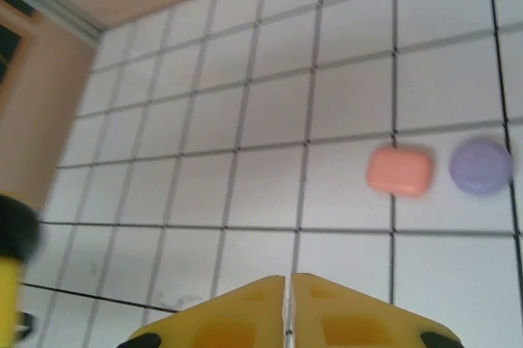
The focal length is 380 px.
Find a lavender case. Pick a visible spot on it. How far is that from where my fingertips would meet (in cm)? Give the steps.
Where the fingertips would meet: pixel (288, 293), depth ≈ 9.3 cm
Lavender case: pixel (481, 165), depth ≈ 31.8 cm
Forward = object depth - fingertip depth = 31.8 - 9.3 = 22.5 cm
Right of the fingertips ≈ 16.6 cm
Down from the fingertips ≈ -2.4 cm
Straight-line distance = √(forward² + right² + down²) = √(22.5² + 16.6² + (-2.4)²) = 28.1 cm
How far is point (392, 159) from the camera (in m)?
0.359
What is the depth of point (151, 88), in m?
0.632
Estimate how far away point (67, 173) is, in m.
0.670
